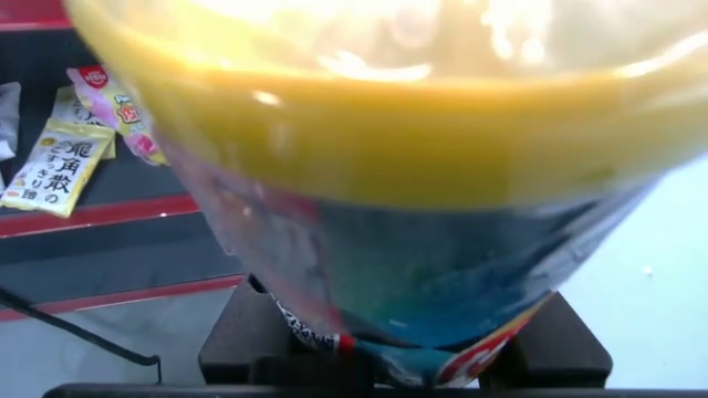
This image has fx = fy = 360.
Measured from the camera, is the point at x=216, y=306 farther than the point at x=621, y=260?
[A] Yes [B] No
B

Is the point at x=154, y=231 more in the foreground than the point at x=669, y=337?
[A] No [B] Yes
B

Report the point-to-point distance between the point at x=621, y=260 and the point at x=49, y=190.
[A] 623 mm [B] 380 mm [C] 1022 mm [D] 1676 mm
D

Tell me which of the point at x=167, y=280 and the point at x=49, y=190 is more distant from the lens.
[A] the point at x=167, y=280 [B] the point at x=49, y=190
A

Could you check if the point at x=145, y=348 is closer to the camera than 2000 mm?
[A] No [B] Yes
B

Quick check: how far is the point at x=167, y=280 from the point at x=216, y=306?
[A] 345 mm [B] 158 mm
B

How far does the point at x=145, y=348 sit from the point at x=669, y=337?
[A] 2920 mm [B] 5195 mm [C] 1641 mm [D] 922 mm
C

